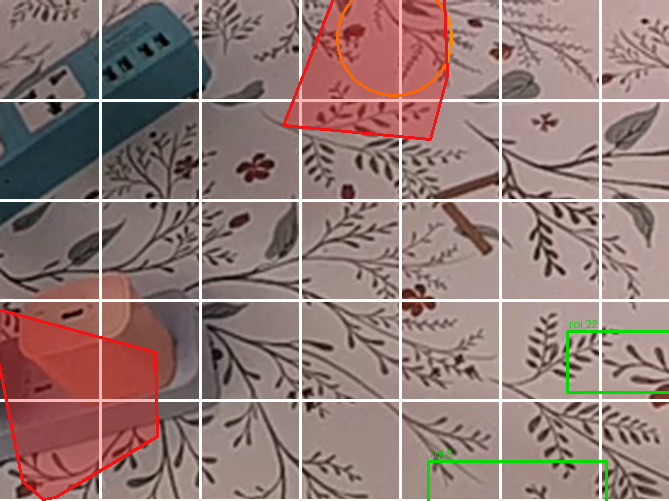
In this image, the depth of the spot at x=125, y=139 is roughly 41.0 cm.
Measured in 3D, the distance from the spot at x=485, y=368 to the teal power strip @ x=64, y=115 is 23.2 cm.
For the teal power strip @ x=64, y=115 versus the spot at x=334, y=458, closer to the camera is the spot at x=334, y=458.
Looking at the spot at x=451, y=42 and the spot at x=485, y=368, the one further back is the spot at x=451, y=42.
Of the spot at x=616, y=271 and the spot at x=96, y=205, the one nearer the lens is the spot at x=616, y=271.
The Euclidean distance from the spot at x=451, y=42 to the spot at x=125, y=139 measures 17.1 cm.
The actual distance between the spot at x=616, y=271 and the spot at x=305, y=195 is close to 13.8 cm.
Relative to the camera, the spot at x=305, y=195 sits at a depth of 36.4 cm.
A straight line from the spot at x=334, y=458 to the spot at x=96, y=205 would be 17.8 cm long.
